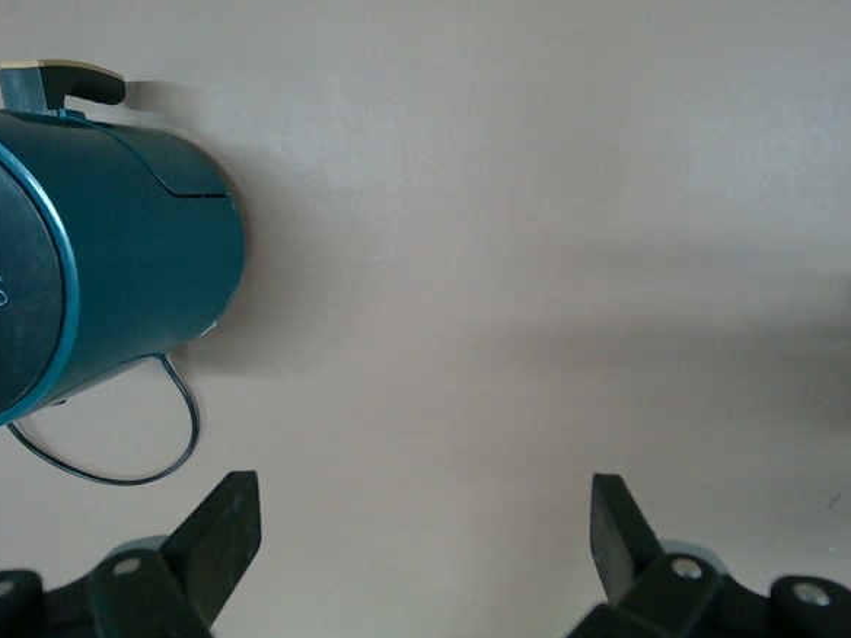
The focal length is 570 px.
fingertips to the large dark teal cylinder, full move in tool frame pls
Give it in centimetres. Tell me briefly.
22.6 cm left, 5.6 cm up and 24.6 cm forward.
